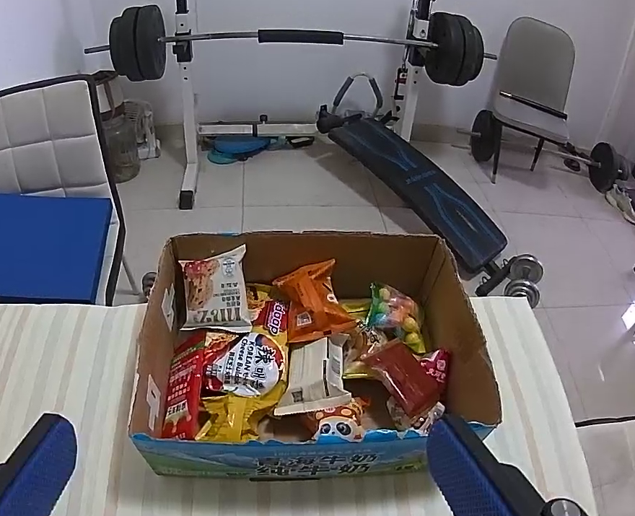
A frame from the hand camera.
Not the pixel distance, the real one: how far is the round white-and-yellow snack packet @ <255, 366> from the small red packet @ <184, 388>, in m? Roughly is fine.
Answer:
0.08 m
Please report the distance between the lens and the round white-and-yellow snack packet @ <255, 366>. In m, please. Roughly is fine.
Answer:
0.46 m
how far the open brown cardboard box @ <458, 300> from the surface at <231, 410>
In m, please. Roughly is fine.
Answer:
0.27 m
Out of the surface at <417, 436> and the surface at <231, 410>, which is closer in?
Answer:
The surface at <417, 436>
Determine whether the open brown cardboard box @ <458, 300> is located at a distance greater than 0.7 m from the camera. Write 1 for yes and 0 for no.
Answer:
0
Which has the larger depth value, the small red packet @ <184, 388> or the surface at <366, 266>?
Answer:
The surface at <366, 266>
